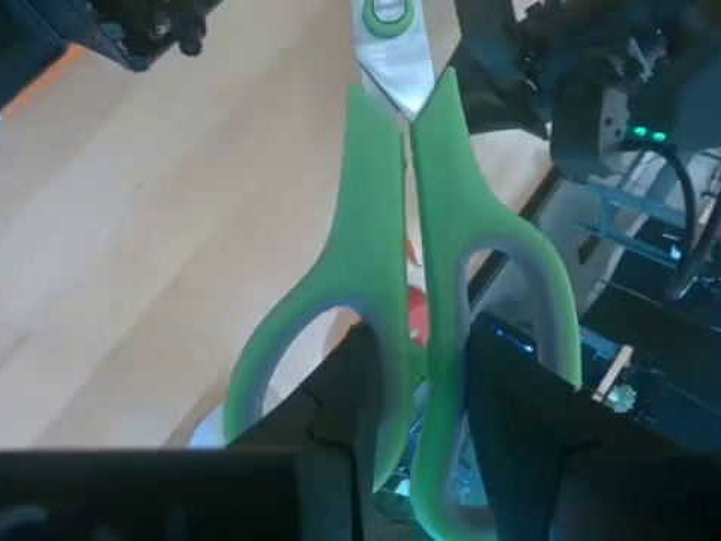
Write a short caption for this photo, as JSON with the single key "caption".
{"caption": "A robot gripper holds green-handled scissors above a light wooden surface"}
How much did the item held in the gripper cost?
The photo can't show what it cost.
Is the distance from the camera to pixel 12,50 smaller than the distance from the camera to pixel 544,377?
No
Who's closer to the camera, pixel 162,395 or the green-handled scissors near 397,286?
green-handled scissors near 397,286
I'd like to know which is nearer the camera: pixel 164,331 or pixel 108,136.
pixel 108,136
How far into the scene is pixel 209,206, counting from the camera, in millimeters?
298
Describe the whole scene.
A dark gripper holds a pair of scissors with green handles close to the camera, blades pointing toward the top of the picture. Behind them is a pale wooden surface, with dark machinery at the top and right, including a part with two small glowing green lights. Cables and other equipment fill the dim area on the right.
